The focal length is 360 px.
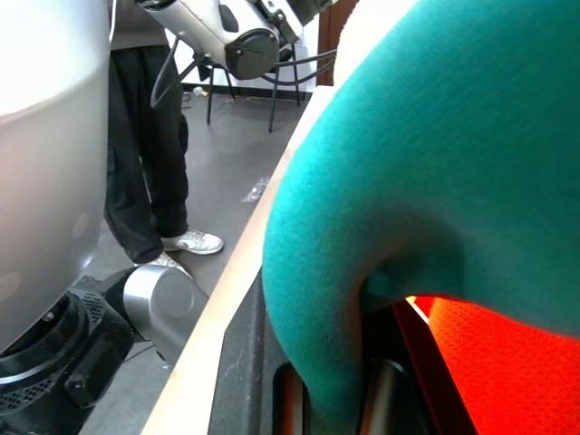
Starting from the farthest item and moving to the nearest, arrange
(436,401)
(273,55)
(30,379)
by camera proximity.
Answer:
(273,55) > (30,379) > (436,401)

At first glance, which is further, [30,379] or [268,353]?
[30,379]

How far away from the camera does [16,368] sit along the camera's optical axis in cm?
23.6

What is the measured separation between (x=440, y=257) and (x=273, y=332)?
3.2 cm

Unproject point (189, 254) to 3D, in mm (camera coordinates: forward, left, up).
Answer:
(1395, 371, -144)

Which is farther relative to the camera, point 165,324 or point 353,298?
point 165,324

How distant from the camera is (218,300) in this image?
358 millimetres

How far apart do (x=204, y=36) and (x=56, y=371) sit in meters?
0.303

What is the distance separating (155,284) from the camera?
38.1 centimetres

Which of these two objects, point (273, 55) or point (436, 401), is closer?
point (436, 401)

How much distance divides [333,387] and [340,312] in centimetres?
1.5

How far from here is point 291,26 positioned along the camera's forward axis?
36.5 centimetres

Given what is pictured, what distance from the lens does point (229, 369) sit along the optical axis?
6.3cm

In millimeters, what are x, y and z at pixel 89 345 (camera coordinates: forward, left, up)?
(276, 153, -100)

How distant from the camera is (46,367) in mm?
244

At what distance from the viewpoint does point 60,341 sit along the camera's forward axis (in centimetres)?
25.5

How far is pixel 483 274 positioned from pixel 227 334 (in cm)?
4.9

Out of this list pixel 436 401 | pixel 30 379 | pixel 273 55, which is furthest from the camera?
pixel 273 55

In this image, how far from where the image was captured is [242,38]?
1.108 feet

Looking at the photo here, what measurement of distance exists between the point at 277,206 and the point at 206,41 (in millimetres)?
334

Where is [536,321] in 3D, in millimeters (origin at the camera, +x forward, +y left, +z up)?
(61, -43, -18)

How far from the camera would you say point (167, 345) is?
1.359 ft

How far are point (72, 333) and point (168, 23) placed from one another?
0.277m
